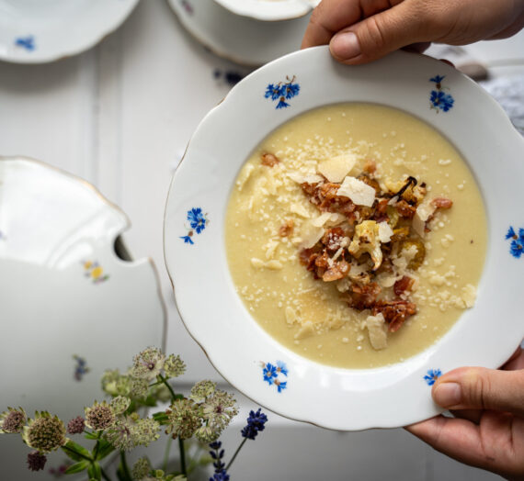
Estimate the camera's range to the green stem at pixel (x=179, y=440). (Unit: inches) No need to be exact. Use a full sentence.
The estimated depth of the green stem at pixel (x=179, y=440) from the camera is 18 in.
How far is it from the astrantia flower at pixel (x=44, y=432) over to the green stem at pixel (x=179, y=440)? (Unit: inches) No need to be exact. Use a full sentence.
From the astrantia flower at pixel (x=44, y=432) to the green stem at pixel (x=179, y=440) it is 3 in.
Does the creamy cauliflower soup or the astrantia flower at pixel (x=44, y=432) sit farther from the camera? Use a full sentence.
Out of the creamy cauliflower soup and the astrantia flower at pixel (x=44, y=432), the one further from the camera is the creamy cauliflower soup.
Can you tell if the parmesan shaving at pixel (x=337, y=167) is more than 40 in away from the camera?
no
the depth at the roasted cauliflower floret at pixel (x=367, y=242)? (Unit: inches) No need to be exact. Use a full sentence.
The roasted cauliflower floret at pixel (x=367, y=242) appears at a camera distance of 20 in.
